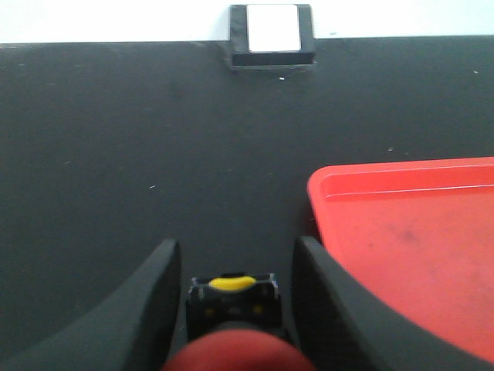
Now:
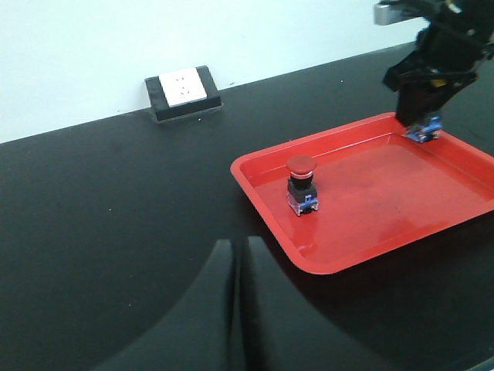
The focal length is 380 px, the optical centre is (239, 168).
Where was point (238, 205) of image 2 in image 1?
[307, 235]
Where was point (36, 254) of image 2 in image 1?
[59, 225]
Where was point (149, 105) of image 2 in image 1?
[226, 37]
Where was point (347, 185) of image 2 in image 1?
[456, 252]
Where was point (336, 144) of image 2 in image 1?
[454, 181]
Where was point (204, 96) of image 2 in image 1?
[297, 48]
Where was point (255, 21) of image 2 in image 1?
out of view
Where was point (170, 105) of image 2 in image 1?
[251, 49]
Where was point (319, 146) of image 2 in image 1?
[431, 178]
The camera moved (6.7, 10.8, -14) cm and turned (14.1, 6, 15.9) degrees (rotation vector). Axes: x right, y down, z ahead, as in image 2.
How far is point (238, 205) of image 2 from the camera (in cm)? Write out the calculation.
In image 1: (307, 235)
Lens distortion: small
Without the rotation = (307, 235) rotated by (-14.1, -6, -15.9) degrees = (300, 317)
Shift in y = 317 - 205 = 112 px
Pixels from centre = 317 - 168 = 149 px
Depth = (focal length * move down - pixels from centre * move ahead) / shift = (380 * 10.8 - 149 * (-14)) / 112 = (4104 - (-2086)) / 112 = 6190 / 112 = 55.3 cm
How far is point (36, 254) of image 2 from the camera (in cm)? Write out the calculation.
In image 1: (59, 225)
Lens distortion: small
Without the rotation = (59, 225) rotated by (-14.1, -6, -15.9) degrees = (29, 394)
Shift in y = 394 - 254 = 140 px
Pixels from centre = 394 - 168 = 226 px
Depth = (focal length * move down - pixels from centre * move ahead) / shift = (380 * 10.8 - 226 * (-14)) / 140 = (4104 - (-3164)) / 140 = 7268 / 140 = 51.9 cm
